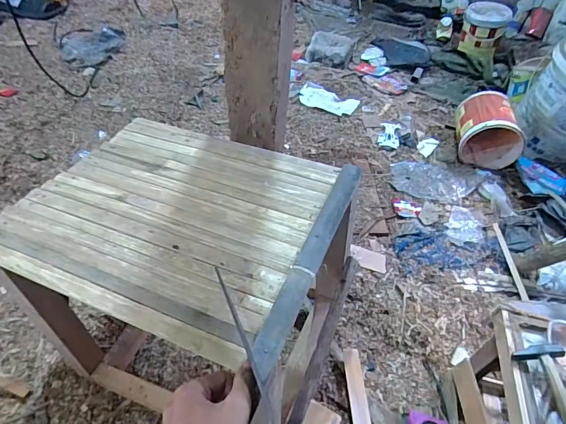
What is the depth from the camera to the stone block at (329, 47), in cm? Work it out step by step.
Edges: (308, 44), (352, 53)
True size parallel to the image plane ~ 18.6 cm
Size in the image = sqrt((352 - 308)**2 + (53 - 44)**2) = 45 px
Focal length ~ 400 px
Distance = focal length * true size / size in the image = 400 * 18.6 / 45 = 165.3 cm
